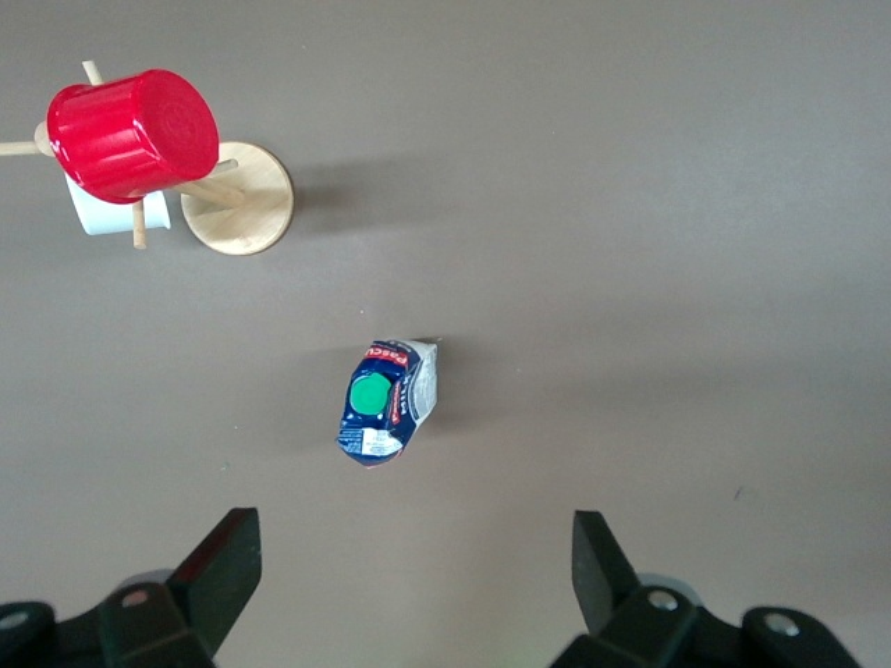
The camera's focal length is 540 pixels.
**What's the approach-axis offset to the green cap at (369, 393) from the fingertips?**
Around 285 millimeters forward.

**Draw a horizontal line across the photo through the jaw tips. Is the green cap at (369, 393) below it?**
No.

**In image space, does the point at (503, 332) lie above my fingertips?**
Yes.

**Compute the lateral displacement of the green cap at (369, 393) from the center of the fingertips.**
From here, 57 millimeters left.

